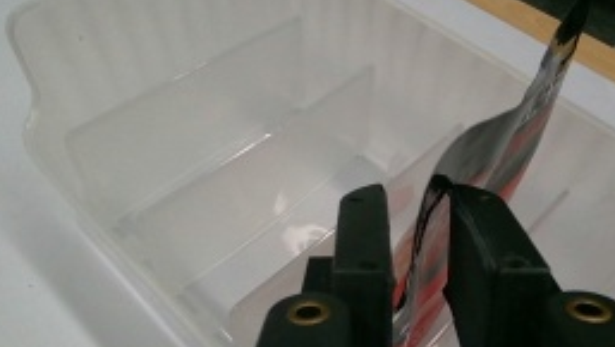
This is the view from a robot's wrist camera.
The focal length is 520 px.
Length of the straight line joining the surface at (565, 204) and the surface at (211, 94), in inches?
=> around 6.6 in
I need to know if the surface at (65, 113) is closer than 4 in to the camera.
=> nope
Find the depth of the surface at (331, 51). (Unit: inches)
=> around 10.5 in
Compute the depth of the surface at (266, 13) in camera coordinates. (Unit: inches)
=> around 10.9 in
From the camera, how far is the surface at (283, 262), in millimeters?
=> around 249 mm
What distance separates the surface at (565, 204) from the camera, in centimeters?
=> around 20.5 cm
